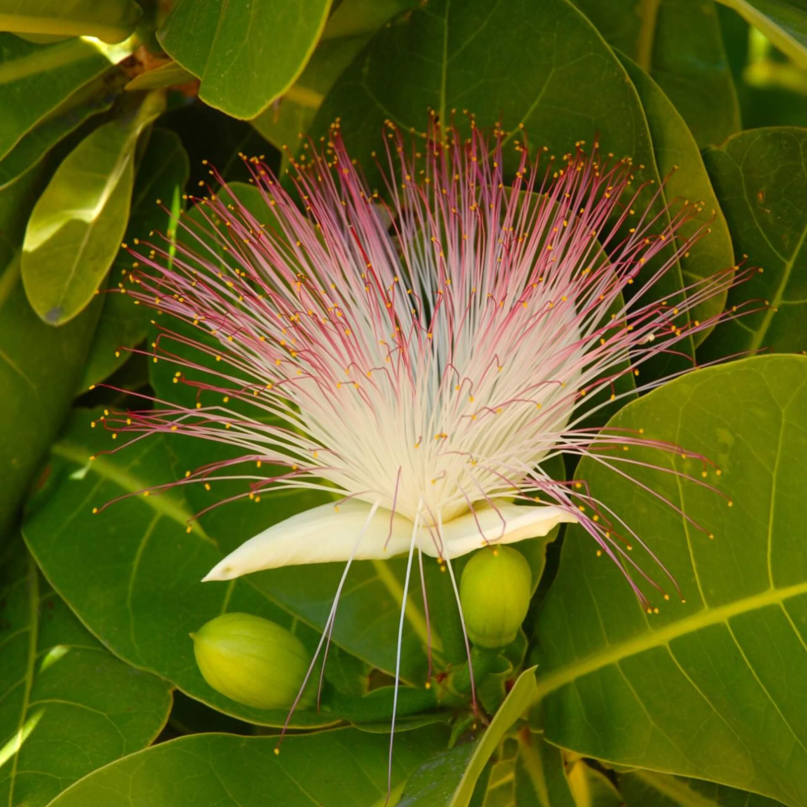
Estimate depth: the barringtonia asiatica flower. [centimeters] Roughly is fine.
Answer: I'd estimate 34 centimeters.
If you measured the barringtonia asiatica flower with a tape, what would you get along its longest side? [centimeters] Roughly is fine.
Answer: Around 15 centimeters, longest side.
